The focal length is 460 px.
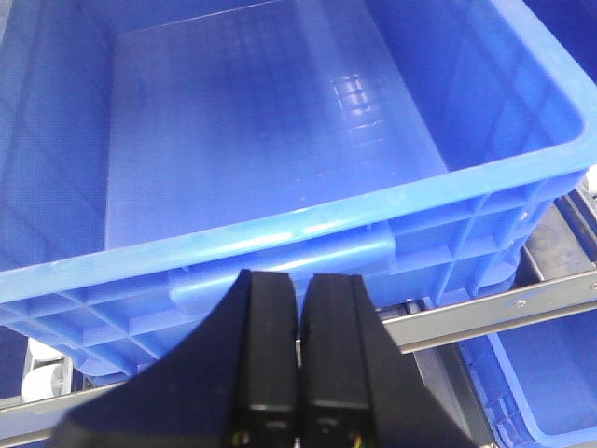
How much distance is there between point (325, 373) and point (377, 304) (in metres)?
0.236

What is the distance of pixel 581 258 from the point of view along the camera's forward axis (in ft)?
1.038

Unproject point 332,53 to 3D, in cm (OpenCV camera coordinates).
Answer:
(4.9, -16.3, 50.0)

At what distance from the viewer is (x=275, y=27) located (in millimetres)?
542

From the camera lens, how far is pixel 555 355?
0.781 meters

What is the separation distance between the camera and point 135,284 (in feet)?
0.720

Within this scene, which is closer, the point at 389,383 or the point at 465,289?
the point at 389,383

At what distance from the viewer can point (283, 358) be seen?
3.43 inches

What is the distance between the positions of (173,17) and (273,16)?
121 mm

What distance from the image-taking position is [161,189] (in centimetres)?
42.0

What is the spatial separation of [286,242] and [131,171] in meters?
0.284

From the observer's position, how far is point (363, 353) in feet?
0.291

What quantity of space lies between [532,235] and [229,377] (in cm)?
31.5

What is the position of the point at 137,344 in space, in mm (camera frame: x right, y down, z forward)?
(-90, 85, 282)

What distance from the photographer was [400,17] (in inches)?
16.90

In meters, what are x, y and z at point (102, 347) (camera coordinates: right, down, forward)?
(-0.110, 0.085, 0.278)

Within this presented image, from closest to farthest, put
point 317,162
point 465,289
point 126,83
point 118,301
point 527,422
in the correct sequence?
1. point 118,301
2. point 465,289
3. point 317,162
4. point 126,83
5. point 527,422

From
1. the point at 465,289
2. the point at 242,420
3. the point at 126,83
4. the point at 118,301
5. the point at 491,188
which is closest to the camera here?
the point at 242,420

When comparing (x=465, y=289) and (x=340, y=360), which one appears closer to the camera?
(x=340, y=360)

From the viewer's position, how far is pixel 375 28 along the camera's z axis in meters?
0.516

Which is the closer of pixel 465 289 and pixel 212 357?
pixel 212 357

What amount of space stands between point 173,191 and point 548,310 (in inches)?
12.03

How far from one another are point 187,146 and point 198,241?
0.265m
